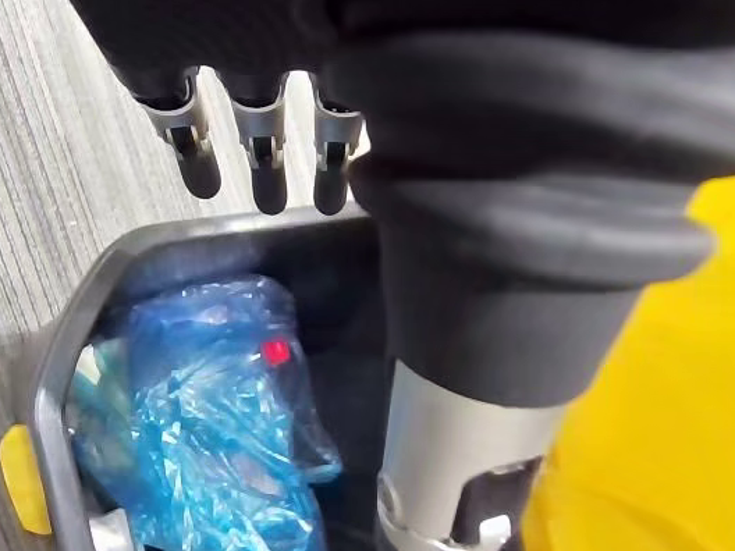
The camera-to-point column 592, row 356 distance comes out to nine centimetres.
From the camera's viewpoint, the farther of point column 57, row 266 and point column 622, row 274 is point column 57, row 266.
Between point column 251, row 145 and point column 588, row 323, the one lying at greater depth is point column 251, row 145.
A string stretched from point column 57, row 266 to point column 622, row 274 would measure fifty-three centimetres.
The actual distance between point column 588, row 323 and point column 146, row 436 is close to thirty-two centimetres.
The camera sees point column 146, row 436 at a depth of thirty centimetres.
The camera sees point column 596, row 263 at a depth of seven centimetres.
